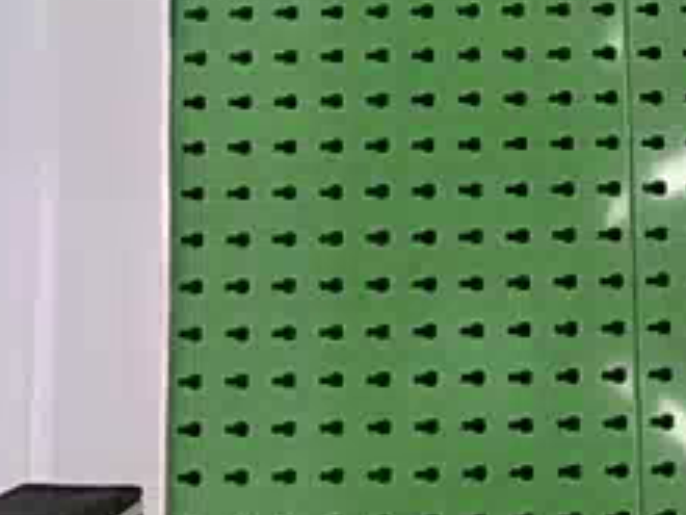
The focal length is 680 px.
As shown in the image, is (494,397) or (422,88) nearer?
(494,397)

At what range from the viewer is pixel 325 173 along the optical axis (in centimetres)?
73.1

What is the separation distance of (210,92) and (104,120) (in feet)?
0.393

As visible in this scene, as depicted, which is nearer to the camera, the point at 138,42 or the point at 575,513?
the point at 575,513

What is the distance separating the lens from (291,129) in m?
0.755

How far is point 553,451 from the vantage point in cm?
66.3

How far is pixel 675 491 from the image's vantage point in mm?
636

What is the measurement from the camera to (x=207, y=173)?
766 mm

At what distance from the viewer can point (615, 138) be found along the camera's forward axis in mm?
670

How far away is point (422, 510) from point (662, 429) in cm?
25.7

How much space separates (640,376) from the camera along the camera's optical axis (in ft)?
2.125

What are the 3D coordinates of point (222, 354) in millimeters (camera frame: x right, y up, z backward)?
(-120, -100, -740)

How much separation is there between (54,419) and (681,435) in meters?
0.609

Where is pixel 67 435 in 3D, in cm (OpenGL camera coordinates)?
(-25.4, -16.7, -70.1)

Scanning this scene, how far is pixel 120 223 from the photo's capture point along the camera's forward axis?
711 mm

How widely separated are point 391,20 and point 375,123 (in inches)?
4.82

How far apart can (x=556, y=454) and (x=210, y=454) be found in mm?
354

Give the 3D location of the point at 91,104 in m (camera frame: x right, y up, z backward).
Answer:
(-0.242, 0.152, -0.714)

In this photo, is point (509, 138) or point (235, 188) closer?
point (509, 138)

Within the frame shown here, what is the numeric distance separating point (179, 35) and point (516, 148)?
1.307ft

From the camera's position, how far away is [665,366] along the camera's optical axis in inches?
25.27
